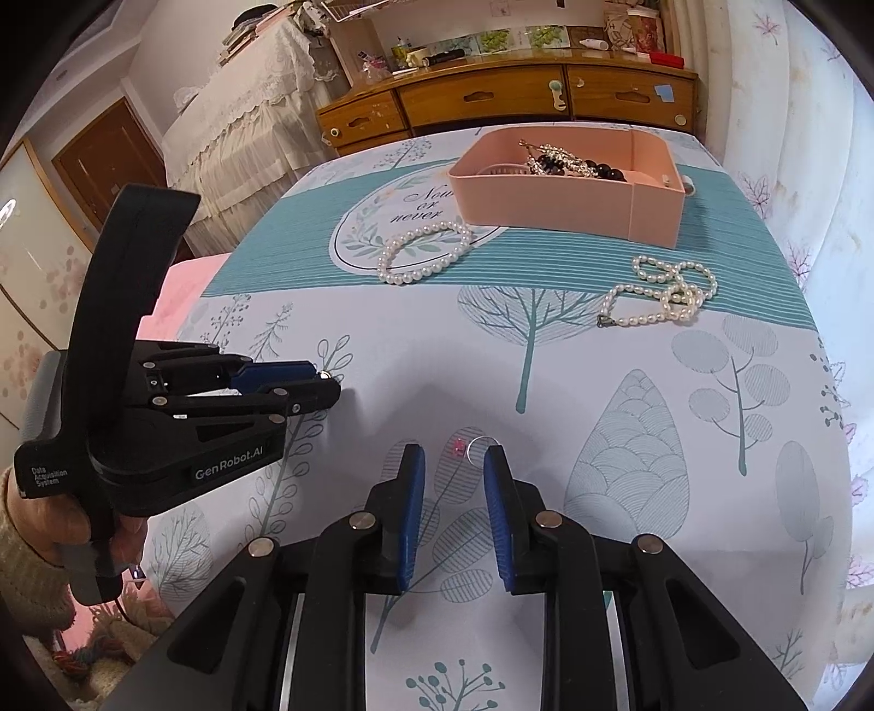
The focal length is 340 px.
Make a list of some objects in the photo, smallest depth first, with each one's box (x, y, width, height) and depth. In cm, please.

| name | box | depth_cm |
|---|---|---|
| white pearl necklace | [597, 255, 121, 72] | 17.0 |
| pink plastic box | [449, 124, 237, 124] | 17.7 |
| white pearl necklace | [377, 222, 96, 63] | 26.4 |

